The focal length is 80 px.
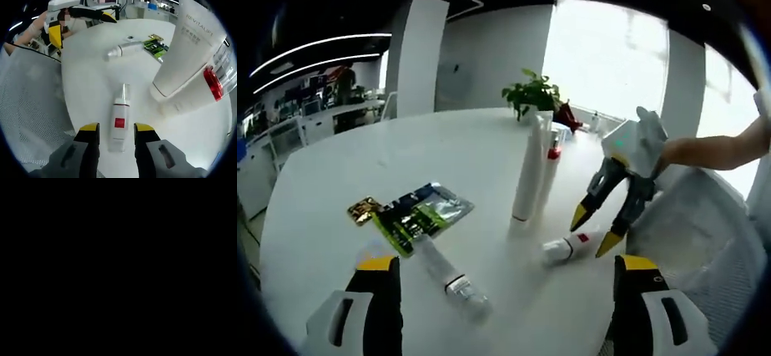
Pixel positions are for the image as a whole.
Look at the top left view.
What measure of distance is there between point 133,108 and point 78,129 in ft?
0.402

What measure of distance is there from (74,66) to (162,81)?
0.777 feet

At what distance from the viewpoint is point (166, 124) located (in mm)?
130

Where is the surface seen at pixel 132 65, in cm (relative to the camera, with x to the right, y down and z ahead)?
(4.1, -6.2, 19.7)

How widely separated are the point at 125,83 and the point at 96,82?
67mm

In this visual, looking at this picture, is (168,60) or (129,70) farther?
(129,70)

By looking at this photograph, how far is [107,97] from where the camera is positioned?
163 mm

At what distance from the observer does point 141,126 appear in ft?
0.307

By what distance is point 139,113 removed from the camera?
0.145 m

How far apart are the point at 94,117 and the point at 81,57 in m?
0.197

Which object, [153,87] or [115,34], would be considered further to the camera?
[115,34]

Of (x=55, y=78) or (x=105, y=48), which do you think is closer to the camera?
(x=55, y=78)

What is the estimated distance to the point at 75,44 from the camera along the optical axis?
0.279 meters

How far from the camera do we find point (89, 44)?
0.260 metres

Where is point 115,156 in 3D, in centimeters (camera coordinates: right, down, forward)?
(-0.3, 12.7, 10.9)

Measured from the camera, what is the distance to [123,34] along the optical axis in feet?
0.931

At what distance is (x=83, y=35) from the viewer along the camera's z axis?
1.023 feet
